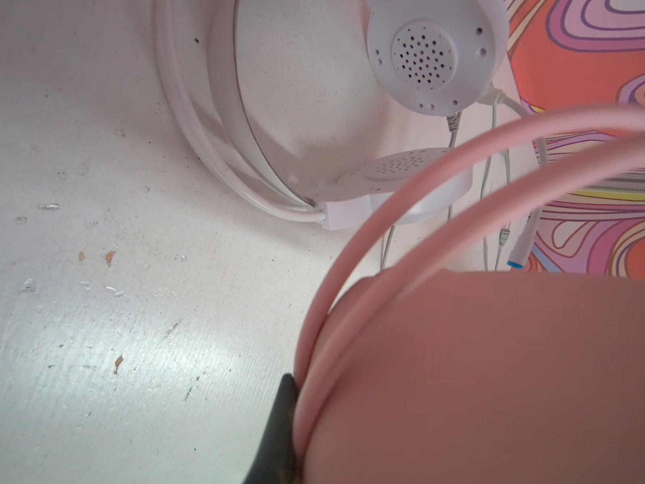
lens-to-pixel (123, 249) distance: 14.6 cm.
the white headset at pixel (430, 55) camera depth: 20.1 cm.
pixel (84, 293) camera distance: 13.8 cm.
